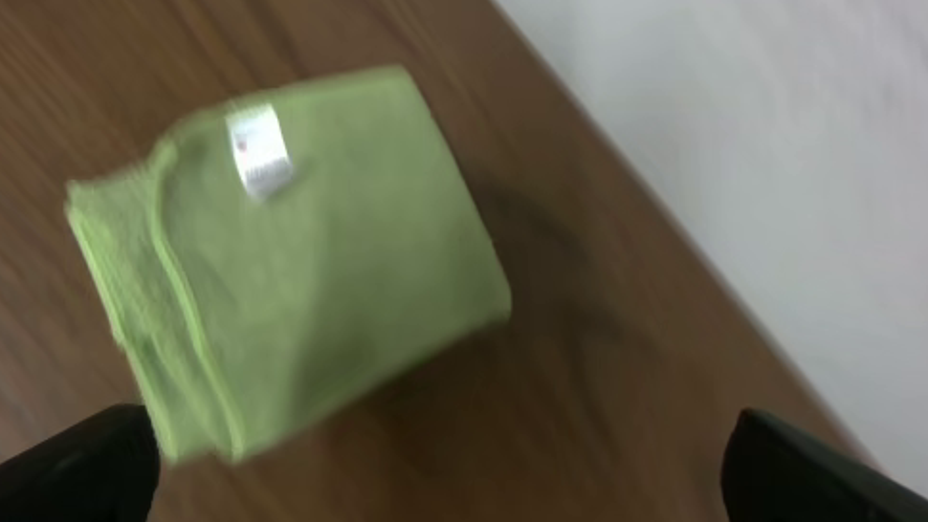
<question>can u tell if the cloth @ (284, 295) is left or right of gripper</question>
<answer>Should be left.</answer>
<question>How much distance separates the camera from the cloth in cm?</question>
<answer>It's roughly 23.1 cm from the lens.</answer>
